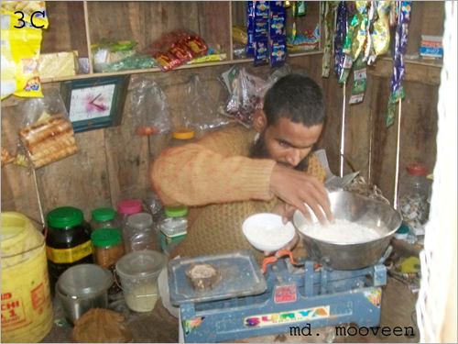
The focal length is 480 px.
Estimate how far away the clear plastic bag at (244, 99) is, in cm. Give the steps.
Edge pixels: (246, 70), (224, 114)
True size ≈ 20.0 cm
Size in pixels = sqrt((246 - 224)^2 + (114 - 70)^2) = 49 px
Distance = focal length * true size / size in pixels = 480 * 20.0 / 49 = 195.9 cm
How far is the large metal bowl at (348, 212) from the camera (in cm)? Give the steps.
Edge pixels: (292, 220), (401, 220)
True size ≈ 21.6 cm
Size in pixels = 401 - 292 = 109 px
Distance = focal length * true size / size in pixels = 480 * 21.6 / 109 = 95.1 cm
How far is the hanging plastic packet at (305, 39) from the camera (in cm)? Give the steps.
Edge pixels: (286, 45), (319, 35)
True size ≈ 14.3 cm
Size in pixels = sqrt((319 - 286)^2 + (45 - 35)^2) = 34 px
Distance = focal length * true size / size in pixels = 480 * 14.3 / 34 = 201.9 cm
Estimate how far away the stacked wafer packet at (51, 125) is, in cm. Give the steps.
Edge pixels: (32, 98), (55, 161)
True size ≈ 22.5 cm
Size in pixels = sqrt((55 - 32)^2 + (161 - 98)^2) = 67 px
Distance = focal length * true size / size in pixels = 480 * 22.5 / 67 = 161.2 cm
